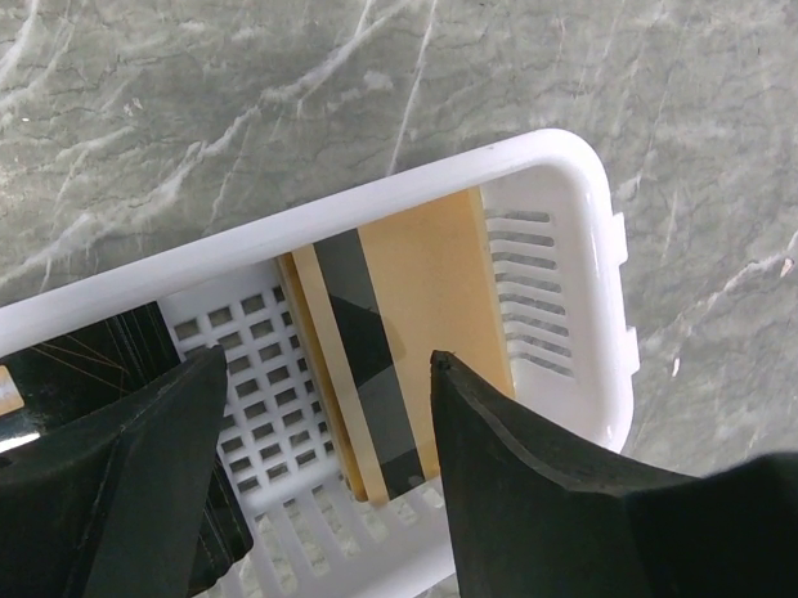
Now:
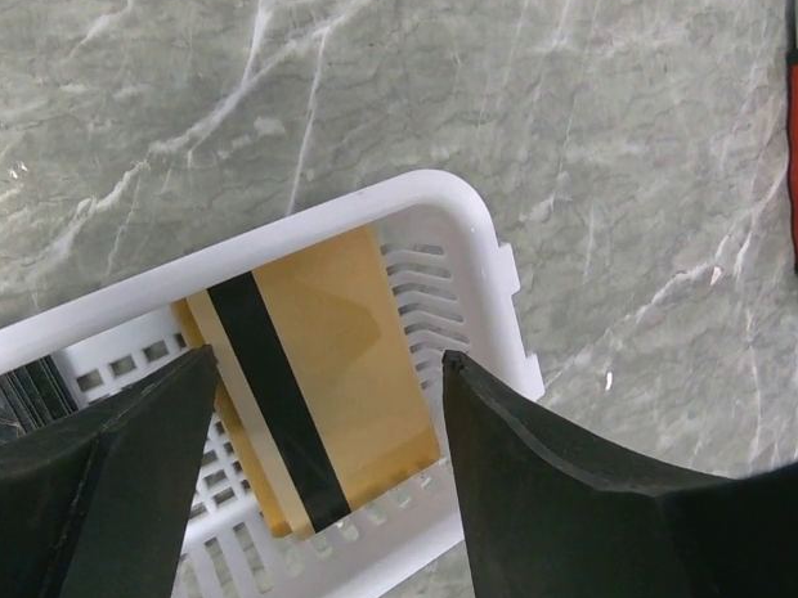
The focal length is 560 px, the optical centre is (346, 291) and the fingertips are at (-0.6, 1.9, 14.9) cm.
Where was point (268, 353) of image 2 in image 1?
[364, 313]
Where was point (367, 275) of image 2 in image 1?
[468, 240]
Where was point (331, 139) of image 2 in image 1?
[436, 99]
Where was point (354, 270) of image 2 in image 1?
[456, 234]
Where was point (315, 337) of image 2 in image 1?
[413, 300]
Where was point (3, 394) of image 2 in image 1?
[112, 335]
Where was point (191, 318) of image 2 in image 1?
[295, 272]
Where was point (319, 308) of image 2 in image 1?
[418, 270]
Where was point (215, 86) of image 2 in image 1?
[330, 35]
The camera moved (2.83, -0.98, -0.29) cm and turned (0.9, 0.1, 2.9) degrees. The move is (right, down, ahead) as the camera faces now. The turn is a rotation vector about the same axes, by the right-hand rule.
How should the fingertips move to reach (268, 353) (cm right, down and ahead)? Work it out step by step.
Match in image 1: (364, 313)
Lens distortion: small
With the camera's turn undone = (364, 313) rotated by (-0.9, -0.1, -2.9) degrees = (364, 321)
Shift in x = 364 - 268 = 96 px
Pixels from centre = 364 - 346 = 18 px
Depth = (focal length · move right - pixels from centre · move ahead) / shift = (560 · 2.83 - 18 · (-0.29)) / 96 = (1584.8 - (-5.22)) / 96 = 1590.02 / 96 = 16.6 cm
Right of the camera = (x - centre x) · depth / focal length = (268 - 346) · 16.6 / 560 = -2.3 cm
Down from the camera = (y - centre y) · depth / focal length = (353 - 291) · 16.6 / 560 = 1.8 cm
From the fingertips = (right, down, depth) - fingertips = (-2.3, 1.8, 16.6) - (-0.6, 1.9, 14.9) = (-1.7, -0.1, 1.7) cm
Would the fingertips close on that exact spot? maybe
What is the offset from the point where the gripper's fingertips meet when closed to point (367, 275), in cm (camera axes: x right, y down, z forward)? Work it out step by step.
Match in image 1: (468, 240)
Lens distortion: small
With the camera's turn undone = (468, 240) rotated by (-0.9, -0.1, -2.9) degrees = (464, 243)
Shift in x = 464 - 367 = 97 px
Pixels from centre = 464 - 346 = 118 px
Depth = (focal length · move right - pixels from centre · move ahead) / shift = (560 · 2.83 - 118 · (-0.29)) / 97 = (1584.8 - (-34.22)) / 97 = 1619.02 / 97 = 16.7 cm
Right of the camera = (x - centre x) · depth / focal length = (367 - 346) · 16.7 / 560 = 0.6 cm
Down from the camera = (y - centre y) · depth / focal length = (275 - 291) · 16.7 / 560 = -0.5 cm
From the fingertips = (right, down, depth) - fingertips = (0.6, -0.5, 16.7) - (-0.6, 1.9, 14.9) = (1.2, -2.4, 1.8) cm
Would the fingertips close on that exact spot? no
